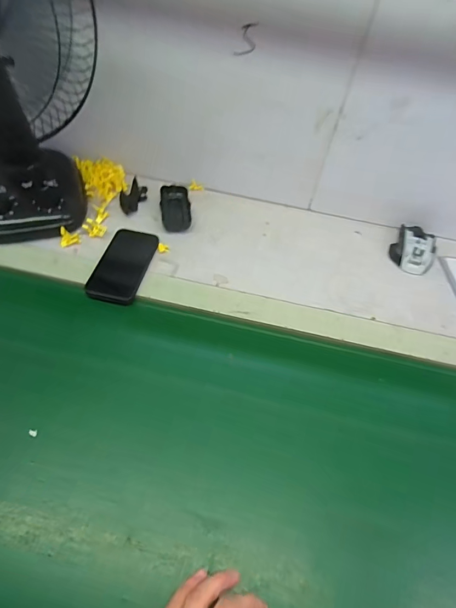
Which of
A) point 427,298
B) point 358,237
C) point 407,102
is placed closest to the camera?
point 407,102

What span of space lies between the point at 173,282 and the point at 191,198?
20.2 centimetres

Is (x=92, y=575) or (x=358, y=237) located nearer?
(x=92, y=575)

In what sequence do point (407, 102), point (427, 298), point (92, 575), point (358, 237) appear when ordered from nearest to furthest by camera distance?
point (92, 575), point (407, 102), point (427, 298), point (358, 237)

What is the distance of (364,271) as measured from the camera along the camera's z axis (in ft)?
2.07

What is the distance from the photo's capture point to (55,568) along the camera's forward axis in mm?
364

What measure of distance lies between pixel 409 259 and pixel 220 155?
0.38 meters

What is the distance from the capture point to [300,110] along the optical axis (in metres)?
0.58

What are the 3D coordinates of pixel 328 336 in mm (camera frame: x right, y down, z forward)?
(148, 47, 545)

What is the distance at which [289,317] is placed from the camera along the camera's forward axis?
22.24 inches

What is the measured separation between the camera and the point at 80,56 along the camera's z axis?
0.46 meters

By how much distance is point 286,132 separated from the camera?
2.006 ft

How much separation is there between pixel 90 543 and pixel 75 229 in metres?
0.45

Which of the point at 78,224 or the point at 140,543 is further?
the point at 78,224

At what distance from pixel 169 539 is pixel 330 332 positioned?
0.34m

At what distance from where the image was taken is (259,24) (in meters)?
0.50

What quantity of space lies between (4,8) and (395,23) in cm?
49.4

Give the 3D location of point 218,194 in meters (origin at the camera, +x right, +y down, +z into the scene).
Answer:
(-0.018, -0.211, 0.715)

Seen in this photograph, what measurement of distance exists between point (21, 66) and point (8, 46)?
0.097 feet

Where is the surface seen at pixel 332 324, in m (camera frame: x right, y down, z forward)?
(0.158, 0.031, 0.563)

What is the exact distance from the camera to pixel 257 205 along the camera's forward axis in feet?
2.34

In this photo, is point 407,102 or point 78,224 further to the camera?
point 78,224

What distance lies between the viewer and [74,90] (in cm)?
49.3
